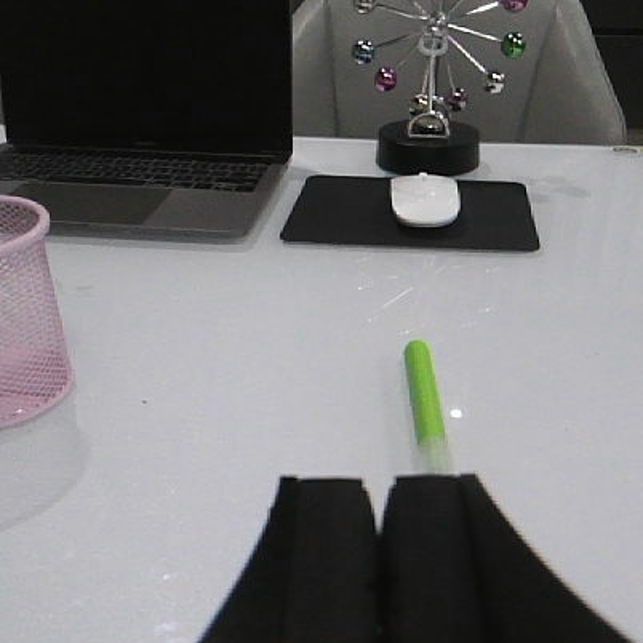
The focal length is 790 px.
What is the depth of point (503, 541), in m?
0.10
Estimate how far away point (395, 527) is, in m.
0.10
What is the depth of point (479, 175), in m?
0.78
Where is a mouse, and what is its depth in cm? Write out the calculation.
Position in the image: (426, 199)
Edge pixels: (391, 199), (458, 199)
Span in pixels = 458 - 391 = 67 px
Physical span ~ 5.6 cm
Depth = focal length * physical span / span in pixels = 790 * 5.6 / 67 = 66.0 cm
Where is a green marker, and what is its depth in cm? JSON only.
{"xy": [426, 402], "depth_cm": 41.3}
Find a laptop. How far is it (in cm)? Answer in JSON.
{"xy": [144, 71], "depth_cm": 78.8}
